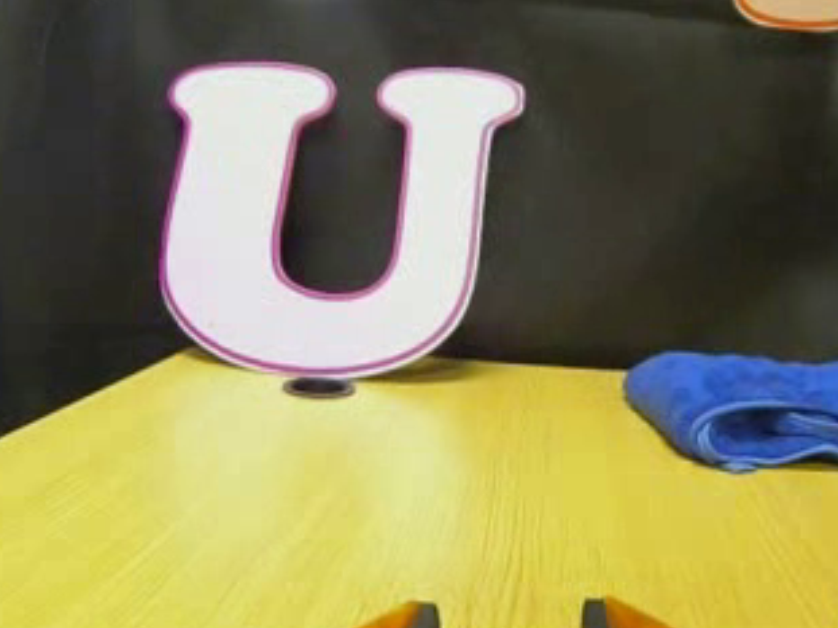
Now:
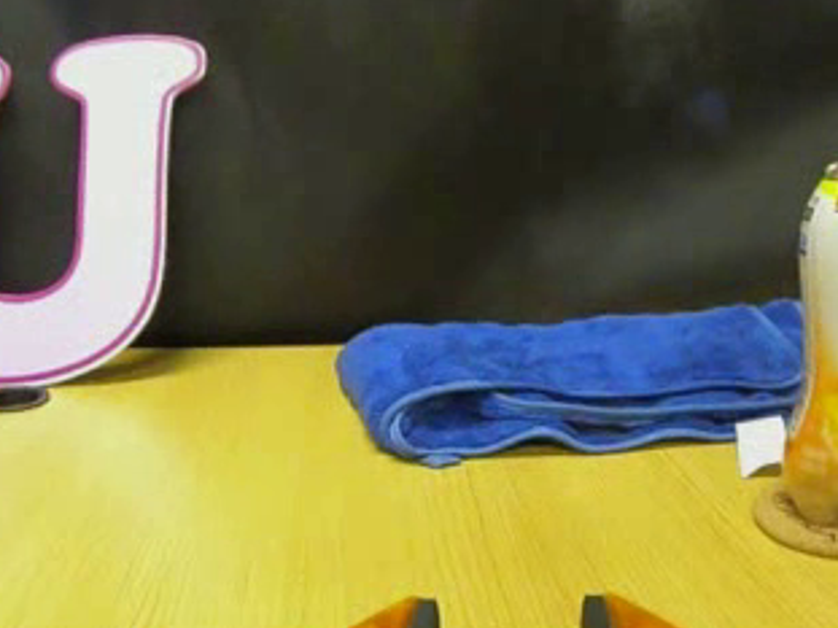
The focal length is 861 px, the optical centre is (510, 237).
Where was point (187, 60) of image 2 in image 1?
[508, 96]
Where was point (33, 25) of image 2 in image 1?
[361, 49]
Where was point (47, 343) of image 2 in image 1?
[355, 340]
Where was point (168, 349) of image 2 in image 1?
[465, 360]
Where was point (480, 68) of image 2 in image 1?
[776, 128]
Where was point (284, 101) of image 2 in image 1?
[594, 141]
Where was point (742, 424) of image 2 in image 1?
out of view
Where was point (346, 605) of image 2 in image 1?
[688, 572]
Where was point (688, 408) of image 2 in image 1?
out of view
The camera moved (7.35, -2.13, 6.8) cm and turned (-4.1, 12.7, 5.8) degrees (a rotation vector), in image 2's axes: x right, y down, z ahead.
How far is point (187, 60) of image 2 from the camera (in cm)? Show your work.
Match in image 1: (508, 96)
Lens distortion: too large to triangulate
Depth by eye ≈ 59.2 cm
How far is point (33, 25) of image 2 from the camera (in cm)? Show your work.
Match in image 1: (361, 49)
Lens distortion: too large to triangulate
Depth by eye ≈ 56.1 cm
